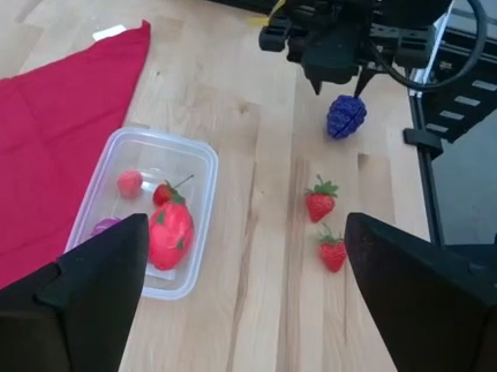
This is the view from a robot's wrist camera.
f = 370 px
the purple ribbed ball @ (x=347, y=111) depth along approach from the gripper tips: 395mm.
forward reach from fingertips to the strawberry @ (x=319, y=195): 304mm.
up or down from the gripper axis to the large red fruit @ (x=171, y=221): Down.
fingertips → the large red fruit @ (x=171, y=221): 266mm.
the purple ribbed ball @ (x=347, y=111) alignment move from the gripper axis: 163mm to the right; 42mm down.
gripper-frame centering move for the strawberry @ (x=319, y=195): 110mm to the right; 124mm down.
